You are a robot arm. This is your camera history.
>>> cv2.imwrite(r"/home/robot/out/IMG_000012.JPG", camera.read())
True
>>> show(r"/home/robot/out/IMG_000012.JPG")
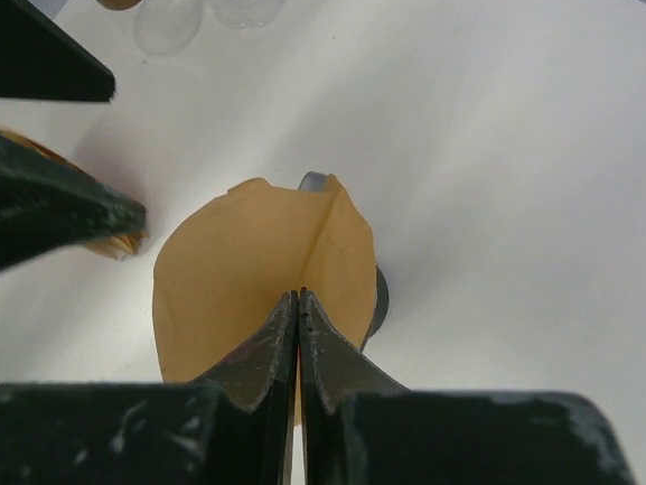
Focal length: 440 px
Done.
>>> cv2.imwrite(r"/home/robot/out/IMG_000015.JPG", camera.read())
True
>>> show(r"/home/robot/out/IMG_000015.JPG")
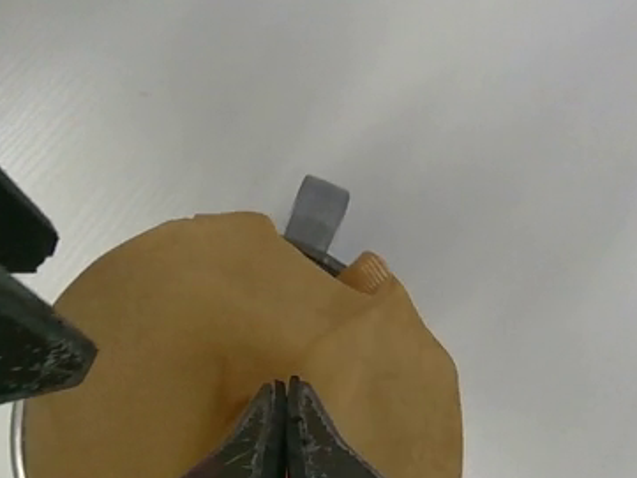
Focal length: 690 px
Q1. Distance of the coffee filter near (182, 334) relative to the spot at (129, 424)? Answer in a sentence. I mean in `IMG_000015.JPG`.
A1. I'd say 2.5 cm.

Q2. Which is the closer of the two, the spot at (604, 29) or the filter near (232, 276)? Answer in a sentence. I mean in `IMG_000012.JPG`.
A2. The filter near (232, 276) is closer.

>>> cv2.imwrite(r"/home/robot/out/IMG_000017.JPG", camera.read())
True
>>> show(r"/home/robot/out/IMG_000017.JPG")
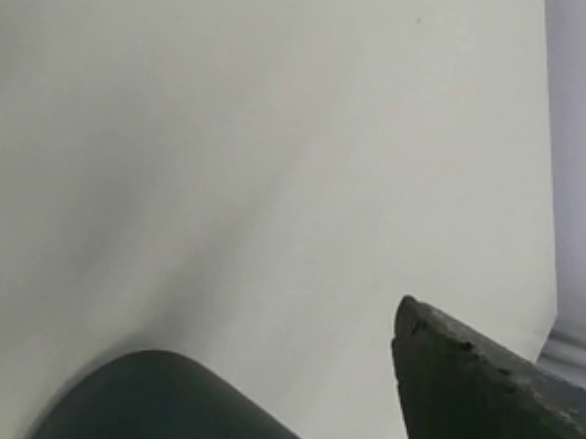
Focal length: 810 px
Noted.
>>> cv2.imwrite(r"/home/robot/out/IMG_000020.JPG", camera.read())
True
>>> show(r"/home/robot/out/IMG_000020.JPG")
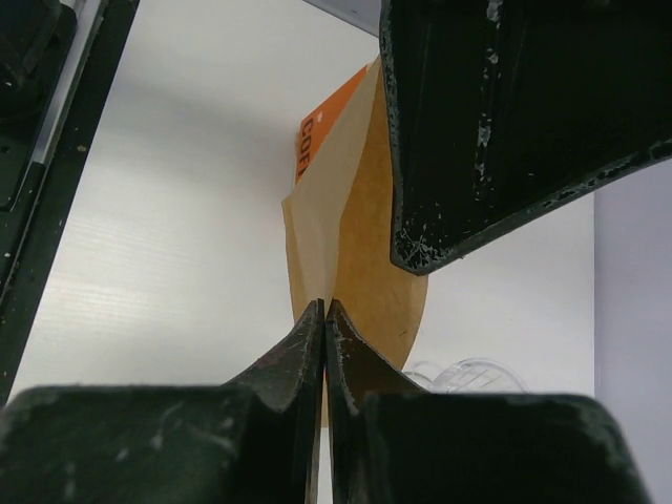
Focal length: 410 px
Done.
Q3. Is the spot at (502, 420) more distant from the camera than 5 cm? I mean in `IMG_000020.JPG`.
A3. No.

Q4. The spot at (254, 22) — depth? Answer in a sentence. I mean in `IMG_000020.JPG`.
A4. The camera is 46.4 cm from the spot at (254, 22).

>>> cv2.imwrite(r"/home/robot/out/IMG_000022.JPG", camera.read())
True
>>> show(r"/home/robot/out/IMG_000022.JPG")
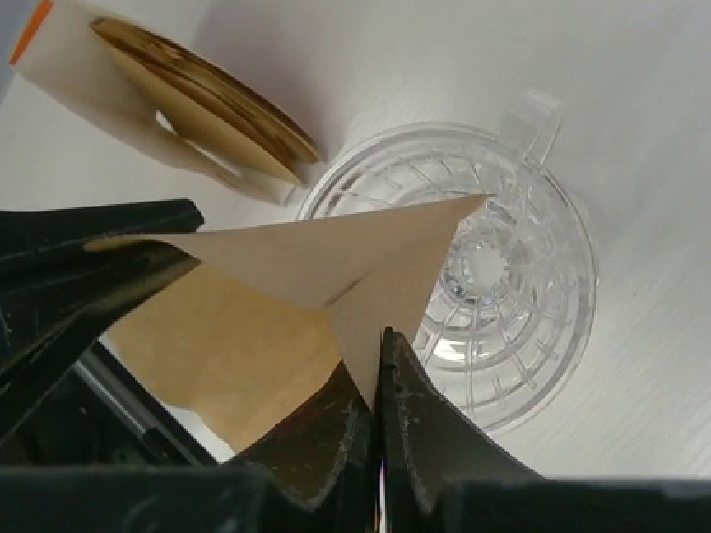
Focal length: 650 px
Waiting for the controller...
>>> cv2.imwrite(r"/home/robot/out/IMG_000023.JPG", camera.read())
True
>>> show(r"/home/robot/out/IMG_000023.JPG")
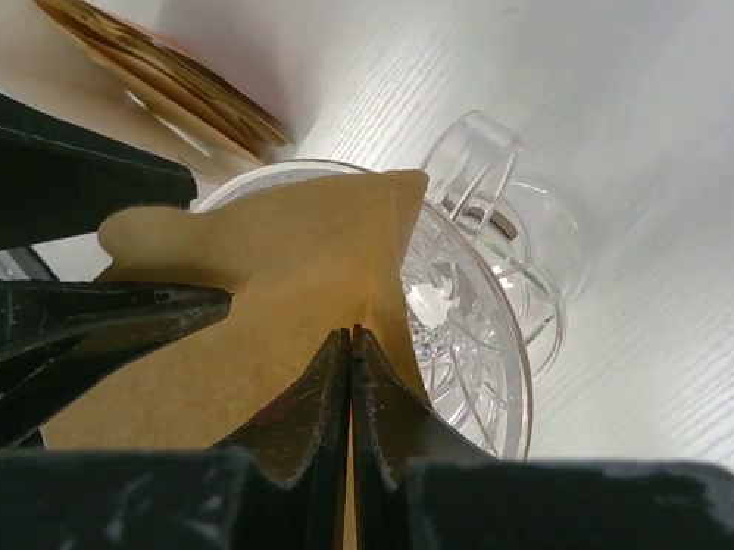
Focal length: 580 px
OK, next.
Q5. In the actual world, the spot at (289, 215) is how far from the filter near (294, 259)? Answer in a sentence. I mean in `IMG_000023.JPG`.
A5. That's roughly 1.2 cm.

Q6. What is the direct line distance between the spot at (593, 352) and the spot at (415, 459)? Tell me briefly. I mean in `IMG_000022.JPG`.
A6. Close to 33.9 cm.

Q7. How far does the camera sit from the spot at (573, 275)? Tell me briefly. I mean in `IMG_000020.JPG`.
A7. About 62.3 cm.

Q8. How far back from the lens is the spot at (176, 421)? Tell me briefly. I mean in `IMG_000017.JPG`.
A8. 21.2 cm.

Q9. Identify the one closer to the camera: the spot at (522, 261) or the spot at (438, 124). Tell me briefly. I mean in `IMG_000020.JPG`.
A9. The spot at (438, 124), I think.

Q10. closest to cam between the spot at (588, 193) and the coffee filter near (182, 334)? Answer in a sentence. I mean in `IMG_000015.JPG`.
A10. It looks like the coffee filter near (182, 334) is nearer.

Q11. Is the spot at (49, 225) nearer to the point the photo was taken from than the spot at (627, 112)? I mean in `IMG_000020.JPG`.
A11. No.

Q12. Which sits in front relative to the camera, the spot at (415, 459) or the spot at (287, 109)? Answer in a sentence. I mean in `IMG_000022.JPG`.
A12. The spot at (415, 459) sits closer.

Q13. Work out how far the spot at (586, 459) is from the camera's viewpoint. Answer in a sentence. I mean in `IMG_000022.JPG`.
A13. The depth is 39.2 cm.

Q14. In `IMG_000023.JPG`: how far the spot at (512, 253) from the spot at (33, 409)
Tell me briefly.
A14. approx 25.9 cm

